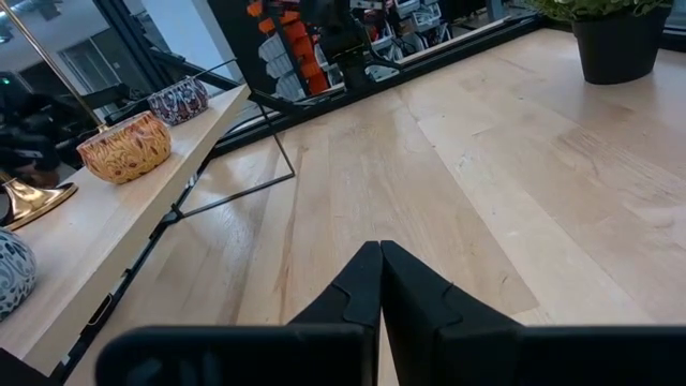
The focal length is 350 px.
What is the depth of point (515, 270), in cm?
24.7
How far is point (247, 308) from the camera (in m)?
0.321
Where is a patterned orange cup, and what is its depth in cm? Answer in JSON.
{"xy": [124, 151], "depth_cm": 24.9}
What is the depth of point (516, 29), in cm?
66.9
